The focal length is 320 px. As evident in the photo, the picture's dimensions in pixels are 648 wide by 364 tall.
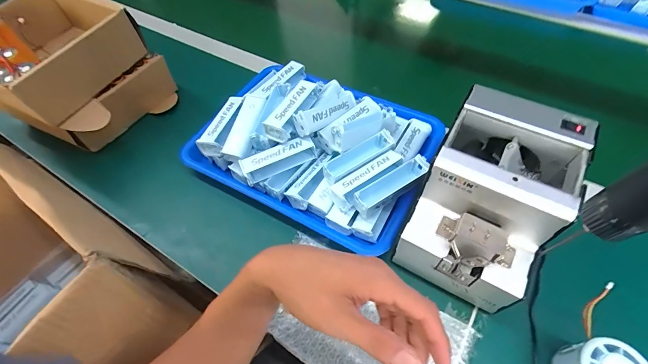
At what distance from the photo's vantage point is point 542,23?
732mm

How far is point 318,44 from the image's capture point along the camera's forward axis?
55.66 inches

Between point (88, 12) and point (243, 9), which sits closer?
point (88, 12)

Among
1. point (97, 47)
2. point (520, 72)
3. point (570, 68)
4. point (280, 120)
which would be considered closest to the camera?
point (280, 120)

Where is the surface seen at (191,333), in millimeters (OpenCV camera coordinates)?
(-119, 136, 288)

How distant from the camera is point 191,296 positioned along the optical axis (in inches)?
16.71

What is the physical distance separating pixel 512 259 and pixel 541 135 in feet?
0.410

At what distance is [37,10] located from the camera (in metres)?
0.529

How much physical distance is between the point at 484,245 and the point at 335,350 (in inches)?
7.43

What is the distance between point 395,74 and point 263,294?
1506 millimetres

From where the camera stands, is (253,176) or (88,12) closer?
(253,176)

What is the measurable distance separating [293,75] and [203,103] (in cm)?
18.1

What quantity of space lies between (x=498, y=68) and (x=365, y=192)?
736mm

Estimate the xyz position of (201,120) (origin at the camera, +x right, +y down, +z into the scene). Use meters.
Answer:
(-0.216, -0.109, 0.566)

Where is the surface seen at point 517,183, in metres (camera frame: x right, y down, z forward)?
(0.171, 0.001, 0.284)

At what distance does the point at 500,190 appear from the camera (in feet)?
0.937

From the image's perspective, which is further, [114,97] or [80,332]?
[114,97]

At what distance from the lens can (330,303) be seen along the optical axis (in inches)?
9.40

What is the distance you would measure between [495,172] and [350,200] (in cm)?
16.6

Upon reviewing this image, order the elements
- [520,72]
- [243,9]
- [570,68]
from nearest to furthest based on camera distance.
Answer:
[570,68], [520,72], [243,9]

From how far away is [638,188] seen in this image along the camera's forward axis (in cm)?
18.4

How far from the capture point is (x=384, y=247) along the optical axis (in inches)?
15.34

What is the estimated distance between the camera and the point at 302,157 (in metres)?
0.439
